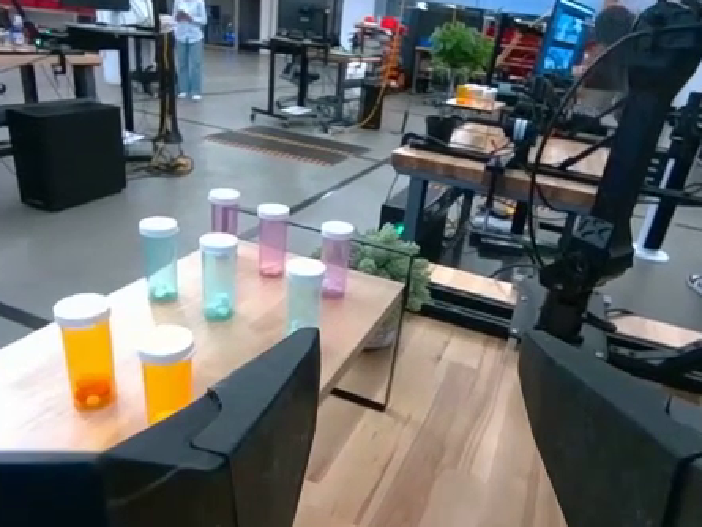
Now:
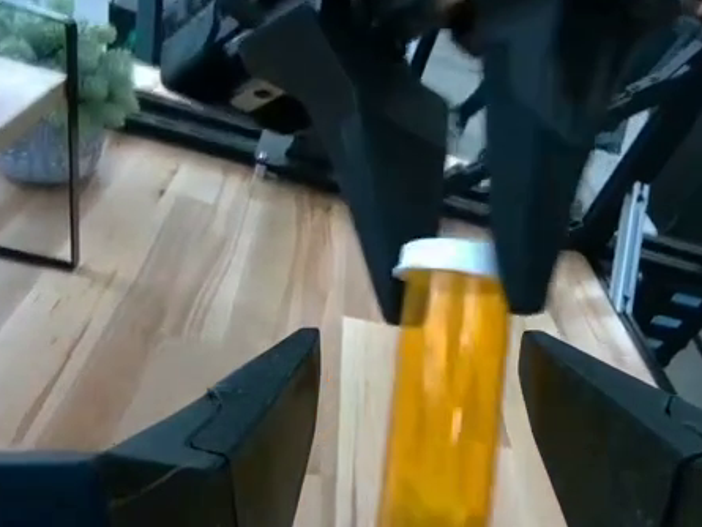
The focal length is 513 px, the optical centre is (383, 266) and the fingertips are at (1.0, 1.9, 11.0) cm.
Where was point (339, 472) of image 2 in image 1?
out of view
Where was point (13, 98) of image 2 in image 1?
[382, 300]
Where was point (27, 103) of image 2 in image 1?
[388, 303]
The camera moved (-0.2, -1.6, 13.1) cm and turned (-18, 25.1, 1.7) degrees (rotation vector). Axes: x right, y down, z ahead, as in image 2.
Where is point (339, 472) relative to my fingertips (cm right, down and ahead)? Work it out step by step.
Match in image 1: out of view, so can't triangulate
Depth by eye: about 31.9 cm
Right of the camera = (x - centre x) * depth / focal length = (339 - 383) * 31.9 / 513 = -2.7 cm
Down from the camera = (y - centre y) * depth / focal length = (472 - 266) * 31.9 / 513 = 12.8 cm
From the fingertips = (right, down, depth) - fingertips = (-2.7, 12.8, 31.9) - (1.0, 1.9, 11.0) = (-3.7, 10.9, 20.9) cm
Between the fingers? no
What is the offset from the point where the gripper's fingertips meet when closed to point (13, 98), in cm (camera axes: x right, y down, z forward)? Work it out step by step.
Match in image 1: (382, 300)
Lens distortion: small
Without the rotation = (382, 300) rotated by (18, -25.1, -1.7) degrees = (134, 132)
Shift in x = 134 - 13 = 121 px
Pixels from centre = 134 - 383 = -249 px
Depth = (focal length * move right - pixels from centre * move ahead) / shift = (513 * (-0.2) - (-249) * 13.1) / 121 = (-102.6 - (-3261.9)) / 121 = 3159.3 / 121 = 26.1 cm
Right of the camera: about -19.1 cm
Down from the camera: about -8.6 cm
From the fingertips = (right, down, depth) - fingertips = (-19.1, -8.6, 26.1) - (1.0, 1.9, 11.0) = (-20.1, -10.5, 15.1) cm
Between the fingers? no
